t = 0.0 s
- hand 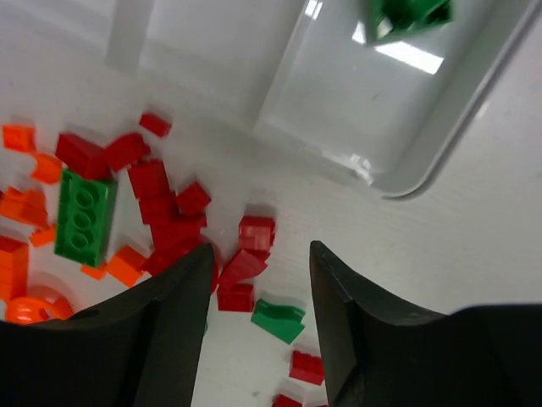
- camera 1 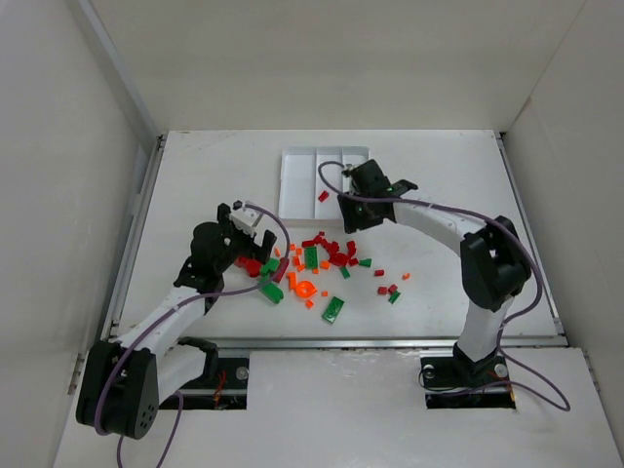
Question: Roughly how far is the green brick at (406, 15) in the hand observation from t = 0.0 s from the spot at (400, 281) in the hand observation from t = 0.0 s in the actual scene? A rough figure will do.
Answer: about 152 millimetres

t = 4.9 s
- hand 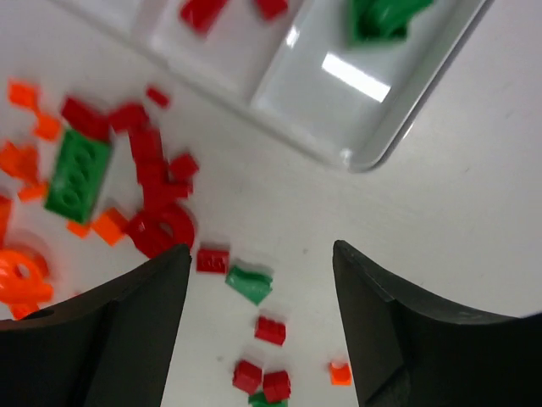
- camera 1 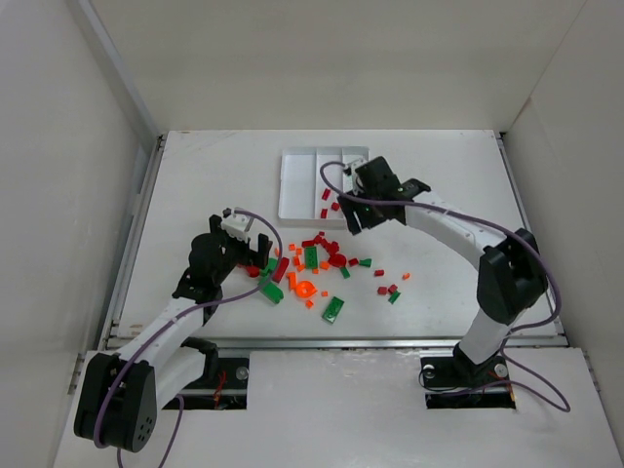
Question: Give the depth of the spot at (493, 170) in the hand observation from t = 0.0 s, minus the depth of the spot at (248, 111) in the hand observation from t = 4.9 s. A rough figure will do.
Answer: -44 millimetres

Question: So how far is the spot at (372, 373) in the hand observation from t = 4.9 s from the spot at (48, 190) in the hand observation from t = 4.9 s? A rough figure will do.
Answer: about 247 millimetres

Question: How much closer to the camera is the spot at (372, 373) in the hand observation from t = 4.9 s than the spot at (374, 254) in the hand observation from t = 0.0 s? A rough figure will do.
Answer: 120 millimetres

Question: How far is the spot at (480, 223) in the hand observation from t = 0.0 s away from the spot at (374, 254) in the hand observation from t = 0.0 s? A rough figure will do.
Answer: about 64 millimetres

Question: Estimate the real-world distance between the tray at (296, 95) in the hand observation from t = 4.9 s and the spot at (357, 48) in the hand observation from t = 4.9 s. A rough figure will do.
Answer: about 48 millimetres

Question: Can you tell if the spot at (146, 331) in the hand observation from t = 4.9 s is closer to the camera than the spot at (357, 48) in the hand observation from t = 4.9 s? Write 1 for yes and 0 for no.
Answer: 1

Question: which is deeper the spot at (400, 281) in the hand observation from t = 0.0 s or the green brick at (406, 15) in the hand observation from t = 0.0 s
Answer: the spot at (400, 281) in the hand observation from t = 0.0 s

